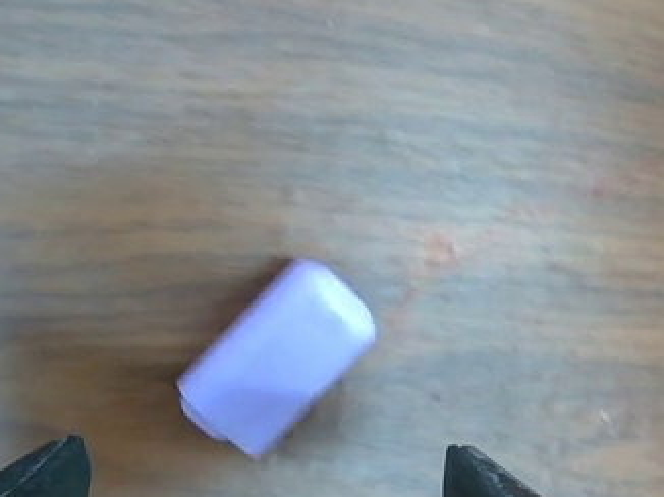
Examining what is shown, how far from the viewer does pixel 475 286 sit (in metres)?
0.187

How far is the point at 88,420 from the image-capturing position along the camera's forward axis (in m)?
0.171

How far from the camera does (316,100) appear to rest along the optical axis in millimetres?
175

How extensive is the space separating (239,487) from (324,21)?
0.346 feet

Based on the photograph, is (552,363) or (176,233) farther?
(552,363)

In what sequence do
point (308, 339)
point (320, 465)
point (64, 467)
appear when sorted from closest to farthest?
point (64, 467)
point (308, 339)
point (320, 465)

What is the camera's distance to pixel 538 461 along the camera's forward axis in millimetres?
195

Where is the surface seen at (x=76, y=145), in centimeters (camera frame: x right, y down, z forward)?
(-5.3, -2.1, 16.6)

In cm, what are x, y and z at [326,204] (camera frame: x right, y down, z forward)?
(-0.1, -0.9, 17.8)

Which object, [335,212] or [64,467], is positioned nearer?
[64,467]

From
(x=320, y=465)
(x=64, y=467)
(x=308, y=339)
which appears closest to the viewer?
(x=64, y=467)

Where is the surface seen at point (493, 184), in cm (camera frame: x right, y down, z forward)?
(3.7, -1.4, 18.6)

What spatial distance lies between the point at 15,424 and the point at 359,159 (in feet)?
0.313

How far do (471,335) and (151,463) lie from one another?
0.080 metres

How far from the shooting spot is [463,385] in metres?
0.189

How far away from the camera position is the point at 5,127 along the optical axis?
0.163m

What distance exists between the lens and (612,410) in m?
0.198

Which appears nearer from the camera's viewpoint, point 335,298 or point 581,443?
point 335,298

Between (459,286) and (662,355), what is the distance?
0.189ft

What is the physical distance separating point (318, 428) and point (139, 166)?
0.234 ft

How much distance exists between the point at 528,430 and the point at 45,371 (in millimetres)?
115

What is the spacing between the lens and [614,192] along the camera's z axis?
0.192 metres

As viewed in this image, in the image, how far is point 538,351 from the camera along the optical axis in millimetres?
192
